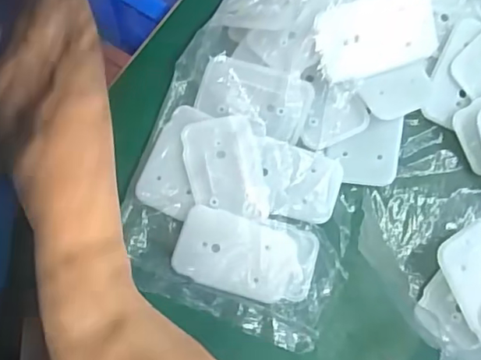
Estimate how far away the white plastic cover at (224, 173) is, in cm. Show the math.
Endpoints: (241, 116), (241, 216)
True span ≈ 6.2 cm
Span in the image = 216 - 116 = 100 px
Focal length ≈ 520 px
Distance from the camera = focal length * true span / span in the image = 520 * 6.2 / 100 = 32.2 cm
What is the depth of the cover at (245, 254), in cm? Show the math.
Endpoints: (178, 237), (313, 274)
True span ≈ 8.3 cm
Span in the image = sqrt((313 - 178)^2 + (274 - 237)^2) = 140 px
Distance from the camera = focal length * true span / span in the image = 520 * 8.3 / 140 = 30.8 cm
